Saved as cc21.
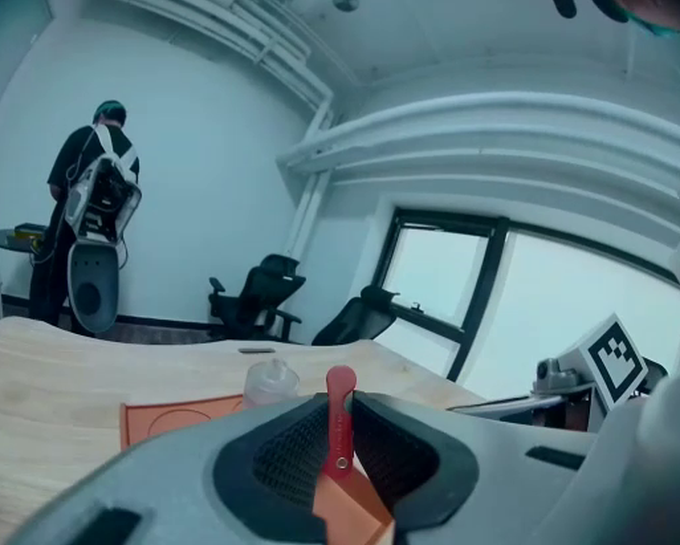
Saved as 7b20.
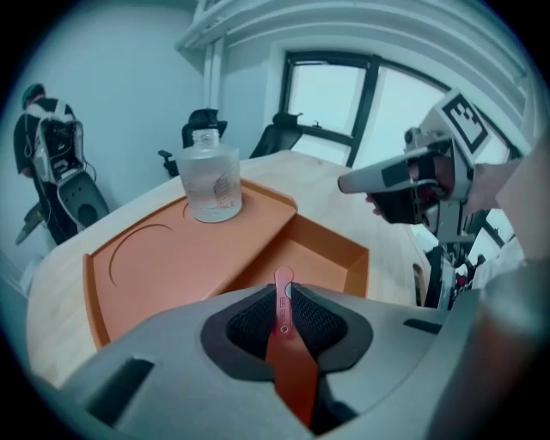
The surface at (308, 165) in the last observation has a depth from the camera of two feet.
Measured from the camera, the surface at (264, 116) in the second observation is four feet away.
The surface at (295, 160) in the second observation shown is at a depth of two feet.
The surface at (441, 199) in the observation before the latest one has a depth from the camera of four feet.
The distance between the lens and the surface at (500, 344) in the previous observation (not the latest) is four feet.
